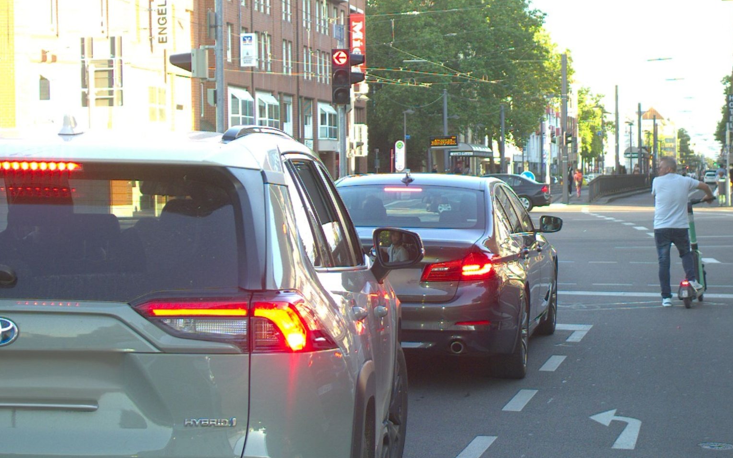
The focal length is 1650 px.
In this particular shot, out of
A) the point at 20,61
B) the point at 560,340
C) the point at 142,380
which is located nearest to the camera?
the point at 142,380

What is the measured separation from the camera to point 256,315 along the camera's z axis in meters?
4.39

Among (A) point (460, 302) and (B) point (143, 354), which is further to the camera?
(A) point (460, 302)

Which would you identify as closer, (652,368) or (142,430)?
(142,430)

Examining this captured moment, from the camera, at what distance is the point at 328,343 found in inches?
180

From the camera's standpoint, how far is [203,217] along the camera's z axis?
458 centimetres

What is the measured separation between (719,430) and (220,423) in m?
6.15

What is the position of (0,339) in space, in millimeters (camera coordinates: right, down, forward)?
(-948, 285, 4288)

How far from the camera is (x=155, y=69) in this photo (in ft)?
247

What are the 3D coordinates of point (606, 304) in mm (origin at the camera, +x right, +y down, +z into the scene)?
(2667, 833, 18231)

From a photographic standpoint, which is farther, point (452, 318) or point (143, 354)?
point (452, 318)

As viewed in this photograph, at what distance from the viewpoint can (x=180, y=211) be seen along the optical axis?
4.53 m

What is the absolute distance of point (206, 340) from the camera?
4312 mm

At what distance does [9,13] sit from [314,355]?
7264 cm

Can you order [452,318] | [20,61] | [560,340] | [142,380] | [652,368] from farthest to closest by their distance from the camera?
[20,61] → [560,340] → [652,368] → [452,318] → [142,380]

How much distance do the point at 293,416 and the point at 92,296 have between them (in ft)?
2.01

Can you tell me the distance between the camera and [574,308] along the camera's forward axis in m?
17.7

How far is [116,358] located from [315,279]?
746 mm

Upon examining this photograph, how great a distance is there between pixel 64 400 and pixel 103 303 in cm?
27

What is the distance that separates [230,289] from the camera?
4377 millimetres

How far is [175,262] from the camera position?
4.79 meters

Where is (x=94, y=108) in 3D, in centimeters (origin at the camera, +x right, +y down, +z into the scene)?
(-1170, -513, 7108)

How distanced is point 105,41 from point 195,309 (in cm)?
6631
